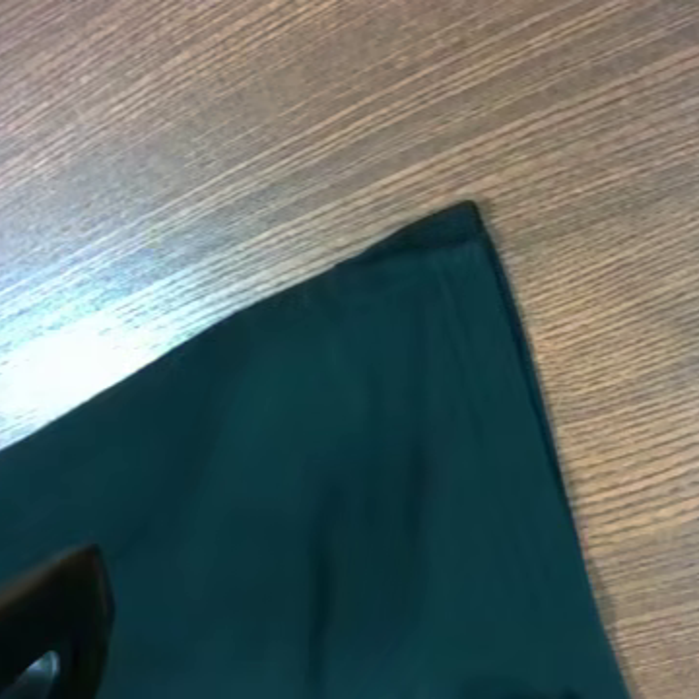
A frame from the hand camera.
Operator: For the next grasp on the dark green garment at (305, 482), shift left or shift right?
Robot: left
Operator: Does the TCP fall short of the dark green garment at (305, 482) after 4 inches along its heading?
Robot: yes
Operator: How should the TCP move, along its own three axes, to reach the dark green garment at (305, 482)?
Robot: 1.8 inches left, then 2.8 inches down, then 4.7 inches forward
